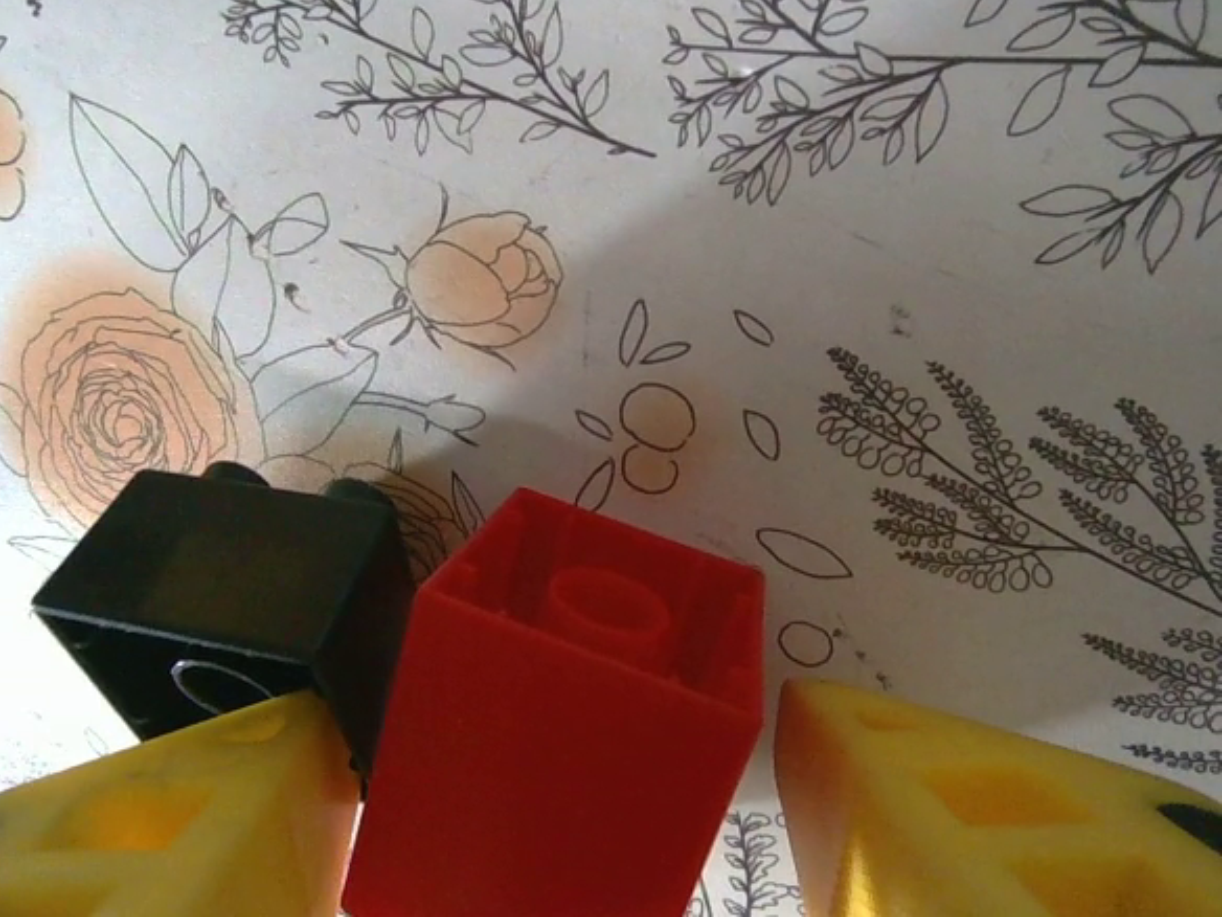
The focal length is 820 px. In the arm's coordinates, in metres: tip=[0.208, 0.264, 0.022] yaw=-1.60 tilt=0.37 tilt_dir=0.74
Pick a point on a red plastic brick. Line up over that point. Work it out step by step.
Red plastic brick: pixel (574, 719)
Spot straight below the gripper: (568, 725)
Error right in the image ≈ 0.006 m
Error up in the image ≈ 0.013 m
Image right, in the arm's axes = (cos(yaw), sin(yaw)) = (cos(-1.60), sin(-1.60)) = (-0.029, -1.000)
Image up, in the arm's axes = (-sin(yaw), cos(yaw)) = (1.000, -0.029)
Move = error right * image right + error up * image up = 0.006 * (-0.029, -1.000) + 0.013 * (1.000, -0.029) = (0.013, -0.006) m
Goal = tip + move = (0.208, 0.264) + (0.013, -0.006) = (0.221, 0.258) m
Distance to move = sqrt(0.013^2 + (-0.006)^2) = 0.014 m
Lined up before the move (within 0.02 m)? 0.014 < 0.02, so yes
